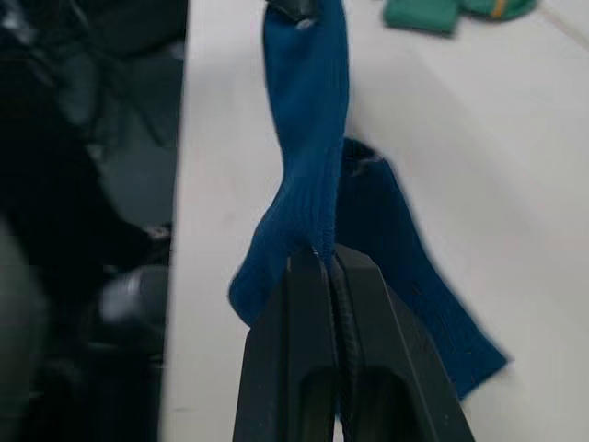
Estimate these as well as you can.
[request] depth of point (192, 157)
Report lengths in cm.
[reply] 32.8 centimetres
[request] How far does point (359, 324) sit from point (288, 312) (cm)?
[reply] 1.3 centimetres
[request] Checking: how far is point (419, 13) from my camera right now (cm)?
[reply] 37.9 centimetres
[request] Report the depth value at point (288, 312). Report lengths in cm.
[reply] 6.5 centimetres
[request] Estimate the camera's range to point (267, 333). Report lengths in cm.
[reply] 6.5 centimetres
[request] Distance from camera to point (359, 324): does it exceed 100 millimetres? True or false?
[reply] false
